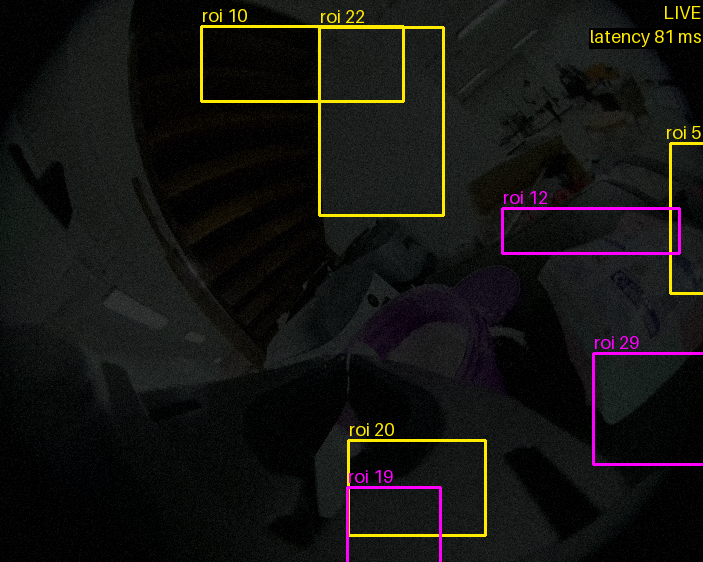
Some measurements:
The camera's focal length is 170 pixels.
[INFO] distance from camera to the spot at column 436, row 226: 4 feet.
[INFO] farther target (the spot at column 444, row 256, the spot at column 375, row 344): The spot at column 444, row 256.
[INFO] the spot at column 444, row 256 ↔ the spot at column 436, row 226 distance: 1 foot.
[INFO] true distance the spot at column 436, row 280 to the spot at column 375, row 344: 1 foot.
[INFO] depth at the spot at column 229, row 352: 13 feet.
